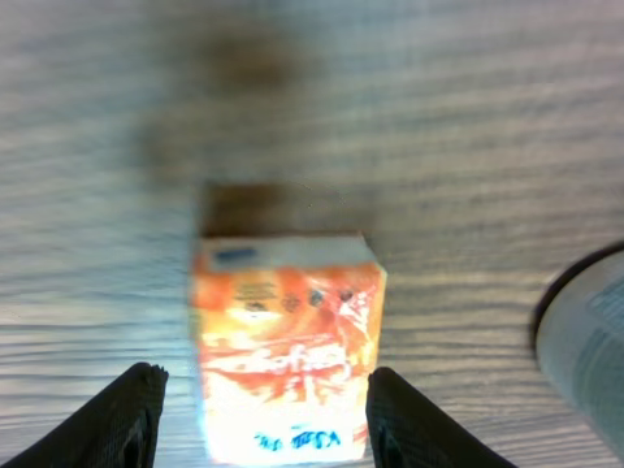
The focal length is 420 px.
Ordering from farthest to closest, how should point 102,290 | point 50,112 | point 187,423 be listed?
point 187,423
point 102,290
point 50,112

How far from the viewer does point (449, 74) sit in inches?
4.76

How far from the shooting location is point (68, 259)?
125 millimetres

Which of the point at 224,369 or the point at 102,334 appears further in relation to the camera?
the point at 102,334

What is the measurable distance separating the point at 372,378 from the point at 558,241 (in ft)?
0.31

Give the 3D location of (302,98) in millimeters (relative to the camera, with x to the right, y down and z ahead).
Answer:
(-3, -38, 117)

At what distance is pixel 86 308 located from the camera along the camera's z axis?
13.3cm

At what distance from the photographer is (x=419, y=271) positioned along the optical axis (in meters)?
0.15

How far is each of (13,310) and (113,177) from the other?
0.195 feet

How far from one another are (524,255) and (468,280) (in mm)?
20

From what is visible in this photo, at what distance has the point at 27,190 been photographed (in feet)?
0.37

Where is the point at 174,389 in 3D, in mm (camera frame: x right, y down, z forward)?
(-51, 58, 152)

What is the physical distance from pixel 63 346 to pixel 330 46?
130 mm

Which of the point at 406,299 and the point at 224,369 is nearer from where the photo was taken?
the point at 224,369

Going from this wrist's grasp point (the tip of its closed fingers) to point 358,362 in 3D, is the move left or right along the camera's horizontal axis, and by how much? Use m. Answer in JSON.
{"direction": "right", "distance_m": 0.023}

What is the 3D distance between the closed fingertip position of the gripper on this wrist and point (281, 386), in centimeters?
2.3

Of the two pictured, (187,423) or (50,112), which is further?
(187,423)

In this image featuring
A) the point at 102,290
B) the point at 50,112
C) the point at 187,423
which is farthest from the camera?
the point at 187,423

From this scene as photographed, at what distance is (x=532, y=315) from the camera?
0.16 meters

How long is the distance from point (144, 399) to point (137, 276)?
58 millimetres

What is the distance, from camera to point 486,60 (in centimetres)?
12.1

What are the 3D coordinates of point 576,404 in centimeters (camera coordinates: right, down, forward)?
(8.6, 5.6, 14.8)

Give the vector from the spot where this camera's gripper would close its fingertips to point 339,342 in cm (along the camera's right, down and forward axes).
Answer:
(1.8, -0.5, 2.1)

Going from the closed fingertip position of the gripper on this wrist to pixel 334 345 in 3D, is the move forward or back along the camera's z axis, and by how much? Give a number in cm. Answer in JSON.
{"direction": "forward", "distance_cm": 2.1}

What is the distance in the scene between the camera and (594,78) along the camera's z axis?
0.13 metres

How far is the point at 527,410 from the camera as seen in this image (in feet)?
0.60
